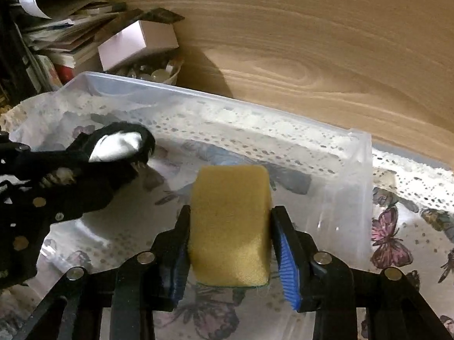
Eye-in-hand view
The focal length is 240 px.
How far is the yellow sponge at x=231, y=198 from where the picture was taken (centimetres)? Tell me briefly.
Answer: About 11.3 cm from the camera.
How wide does the hand have to open to take the yellow sponge at x=231, y=198 (centimetres)? Tell me briefly.
Answer: About 3.5 cm, judging by the image.
